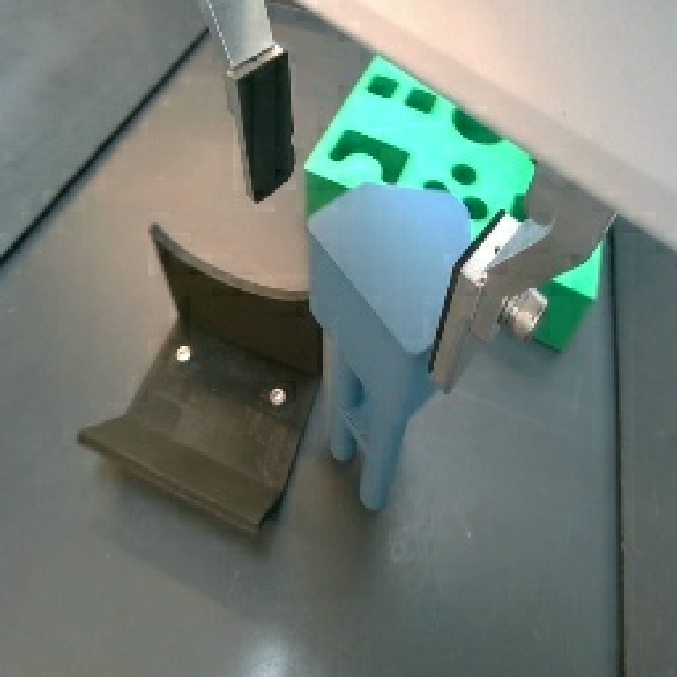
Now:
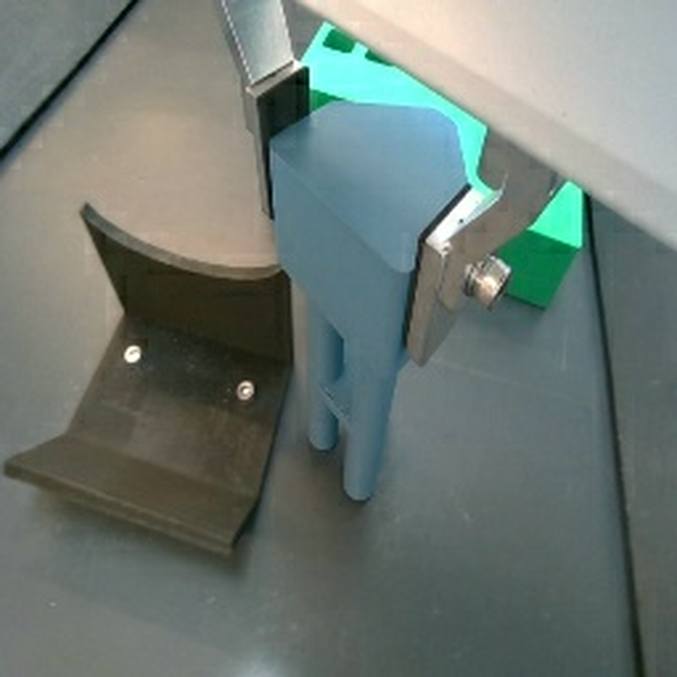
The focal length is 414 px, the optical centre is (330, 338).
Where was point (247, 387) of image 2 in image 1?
[279, 393]
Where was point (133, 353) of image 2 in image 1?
[184, 352]
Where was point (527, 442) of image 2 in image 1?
[532, 475]
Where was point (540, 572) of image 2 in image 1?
[535, 595]
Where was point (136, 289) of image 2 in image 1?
[190, 298]
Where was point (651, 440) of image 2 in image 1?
[652, 487]
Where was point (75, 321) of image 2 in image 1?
[136, 319]
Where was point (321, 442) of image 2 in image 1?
[340, 455]
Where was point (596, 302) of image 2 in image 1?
[612, 351]
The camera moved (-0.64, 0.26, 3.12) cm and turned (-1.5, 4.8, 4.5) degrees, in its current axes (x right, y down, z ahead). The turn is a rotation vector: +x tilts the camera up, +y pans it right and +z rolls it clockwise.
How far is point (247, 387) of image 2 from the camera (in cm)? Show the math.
Match in image 1: (279, 393)
Lens distortion: small, but non-square pixels can throw off triangulation
Estimated depth ≈ 25.4 cm
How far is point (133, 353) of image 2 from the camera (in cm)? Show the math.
Match in image 1: (184, 352)
Lens distortion: small
Corrected for the turn = (184, 352) rotated by (1.5, -4.8, -4.5) degrees = (145, 355)
Disparity in x = 145 − 133 = 12 px
Pixels from centre = 145 − 330 = -185 px
Depth = (focal length × move right − pixels from centre × move ahead) / disparity = (414 × (-0.64) − (-185) × 3.12) / 12 = (-264.96 − (-577.2)) / 12 = 312.24 / 12 = 26.0 cm
